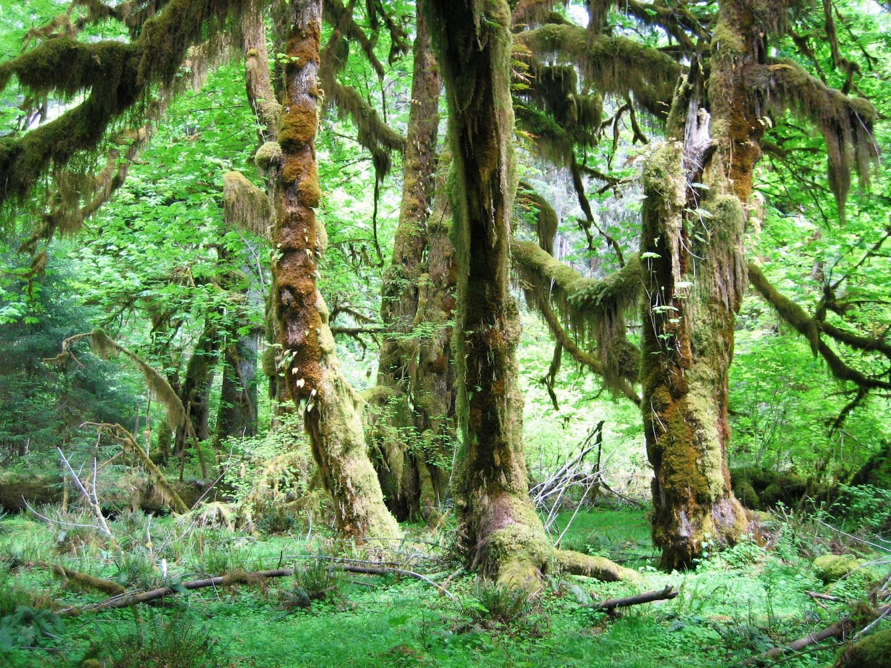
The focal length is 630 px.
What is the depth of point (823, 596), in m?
4.812
